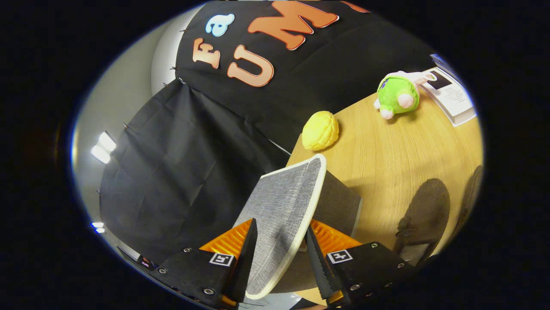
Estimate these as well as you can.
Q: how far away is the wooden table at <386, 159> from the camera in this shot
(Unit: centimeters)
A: 25.5 cm
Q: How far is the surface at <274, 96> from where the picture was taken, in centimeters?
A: 76.4 cm
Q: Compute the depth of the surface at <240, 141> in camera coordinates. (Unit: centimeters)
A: 98.2 cm
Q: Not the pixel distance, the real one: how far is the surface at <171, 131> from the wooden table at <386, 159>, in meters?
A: 1.320 m
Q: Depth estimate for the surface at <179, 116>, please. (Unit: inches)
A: 36.2 in
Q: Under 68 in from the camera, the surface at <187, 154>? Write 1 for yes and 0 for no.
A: 1
